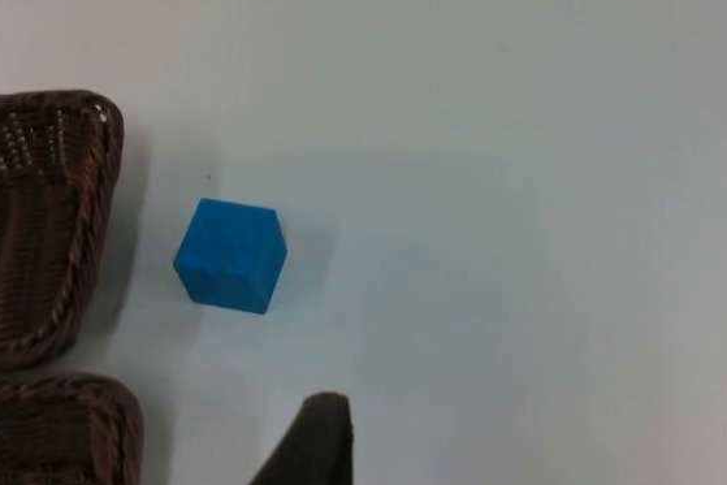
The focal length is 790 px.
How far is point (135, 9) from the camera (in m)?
0.665
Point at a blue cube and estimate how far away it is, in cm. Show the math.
Pixel: (233, 250)
Opposite edges: (181, 246), (282, 264)
Span in the image = sqrt((282 - 181)**2 + (264 - 246)**2) = 103 px
True span ~ 6.7 cm
Distance from the camera = focal length * true span / span in the image = 790 * 6.7 / 103 = 51.4 cm
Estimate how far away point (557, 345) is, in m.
0.478
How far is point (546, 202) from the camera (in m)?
0.537
